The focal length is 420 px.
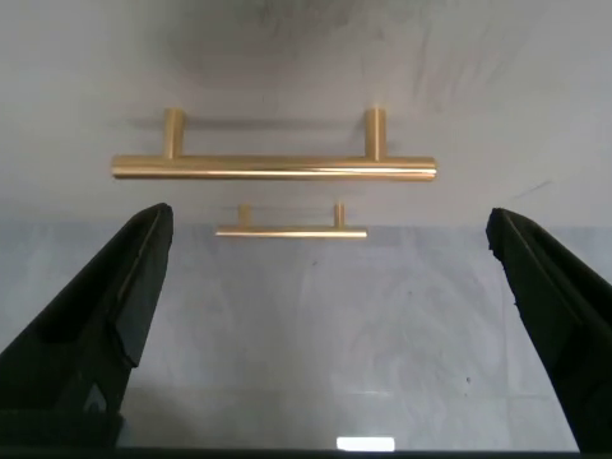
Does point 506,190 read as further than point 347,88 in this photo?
Yes

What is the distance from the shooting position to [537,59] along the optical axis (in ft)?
0.517

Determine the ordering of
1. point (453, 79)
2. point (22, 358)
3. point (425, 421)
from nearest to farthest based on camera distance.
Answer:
point (22, 358) → point (453, 79) → point (425, 421)

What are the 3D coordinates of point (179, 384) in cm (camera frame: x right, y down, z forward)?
(-17.6, 21.5, 57.6)

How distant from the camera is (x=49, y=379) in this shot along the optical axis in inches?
2.79

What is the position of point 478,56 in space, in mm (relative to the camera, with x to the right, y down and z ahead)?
(65, -65, 156)

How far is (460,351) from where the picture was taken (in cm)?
57.2

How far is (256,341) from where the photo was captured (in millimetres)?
584

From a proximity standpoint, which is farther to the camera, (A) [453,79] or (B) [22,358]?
(A) [453,79]

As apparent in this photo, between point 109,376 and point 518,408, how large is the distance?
613 millimetres

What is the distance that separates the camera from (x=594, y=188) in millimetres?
327

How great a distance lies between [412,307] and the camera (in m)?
0.587

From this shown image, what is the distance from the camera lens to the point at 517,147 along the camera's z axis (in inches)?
9.67

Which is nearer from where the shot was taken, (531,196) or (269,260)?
(531,196)

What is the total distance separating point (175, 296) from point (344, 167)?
46.4 cm

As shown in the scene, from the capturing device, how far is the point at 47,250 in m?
0.618

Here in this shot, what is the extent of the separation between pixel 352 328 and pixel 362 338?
20 mm

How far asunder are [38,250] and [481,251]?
0.652 metres

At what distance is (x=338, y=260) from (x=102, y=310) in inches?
20.59

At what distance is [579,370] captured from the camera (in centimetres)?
9.0

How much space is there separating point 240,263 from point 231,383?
6.54 inches

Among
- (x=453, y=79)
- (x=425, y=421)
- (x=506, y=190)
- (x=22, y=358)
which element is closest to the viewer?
(x=22, y=358)

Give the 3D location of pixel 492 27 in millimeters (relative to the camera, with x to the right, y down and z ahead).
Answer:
(63, -68, 140)
